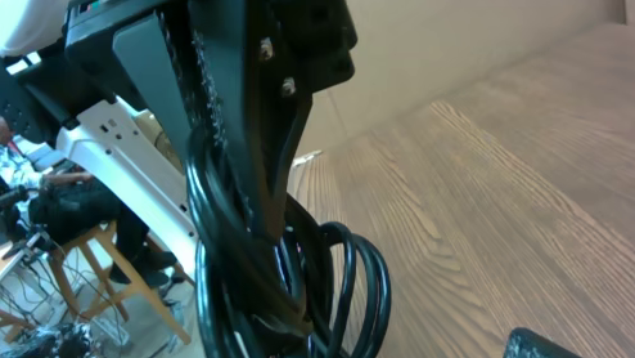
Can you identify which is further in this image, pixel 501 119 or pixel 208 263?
pixel 501 119

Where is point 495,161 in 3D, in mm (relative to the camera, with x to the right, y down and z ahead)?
(280, -27, 668)

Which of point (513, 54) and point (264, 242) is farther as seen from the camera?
point (513, 54)

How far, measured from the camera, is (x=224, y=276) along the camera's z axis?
0.111 meters

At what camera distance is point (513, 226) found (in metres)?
0.534

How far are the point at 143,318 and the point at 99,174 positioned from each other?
2.265 metres

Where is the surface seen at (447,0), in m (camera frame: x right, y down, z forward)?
(0.273, -0.373, 0.896)

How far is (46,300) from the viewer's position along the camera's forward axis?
270.1 centimetres

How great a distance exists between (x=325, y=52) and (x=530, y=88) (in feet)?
2.555

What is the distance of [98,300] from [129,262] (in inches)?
15.73

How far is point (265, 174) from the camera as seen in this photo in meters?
0.136

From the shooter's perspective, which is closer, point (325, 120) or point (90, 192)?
point (325, 120)

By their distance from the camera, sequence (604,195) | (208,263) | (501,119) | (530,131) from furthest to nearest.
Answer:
(501,119) → (530,131) → (604,195) → (208,263)

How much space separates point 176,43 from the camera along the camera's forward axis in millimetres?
135

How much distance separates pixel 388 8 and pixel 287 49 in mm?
814

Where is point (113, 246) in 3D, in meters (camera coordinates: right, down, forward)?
(-0.926, 0.307, 1.848)

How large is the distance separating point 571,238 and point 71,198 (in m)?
1.713

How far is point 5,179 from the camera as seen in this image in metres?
1.590

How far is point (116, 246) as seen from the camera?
1.926 meters

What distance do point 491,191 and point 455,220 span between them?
2.90 inches

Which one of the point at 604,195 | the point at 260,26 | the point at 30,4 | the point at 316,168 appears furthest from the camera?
the point at 316,168

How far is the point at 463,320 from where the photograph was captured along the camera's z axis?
447 millimetres

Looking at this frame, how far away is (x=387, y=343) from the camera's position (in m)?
0.461
